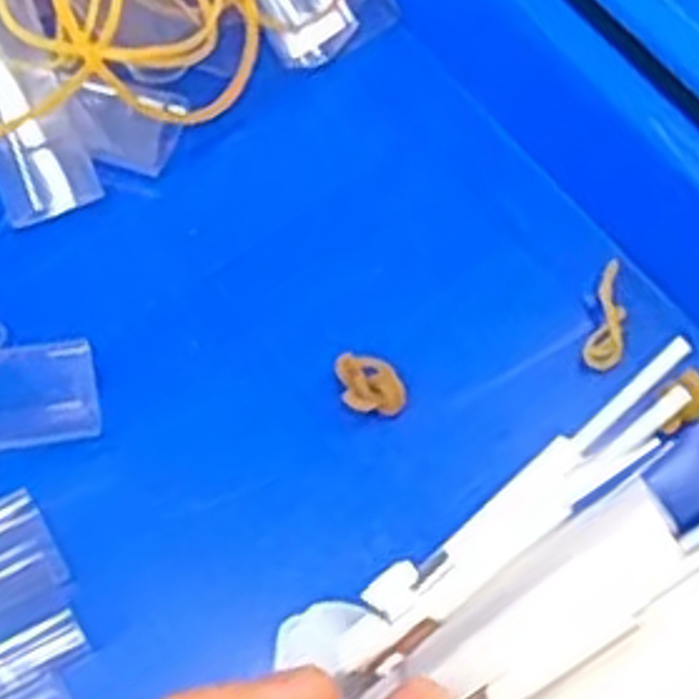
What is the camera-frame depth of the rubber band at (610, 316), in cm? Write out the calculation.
Edges: (619, 260), (591, 372)
True span parallel to the image plane ≈ 2.4 cm
Span in the image = sqrt((619 - 591)^2 + (372 - 260)^2) = 115 px
Focal length ≈ 1430 px
Depth = focal length * true span / span in the image = 1430 * 2.4 / 115 = 29.8 cm
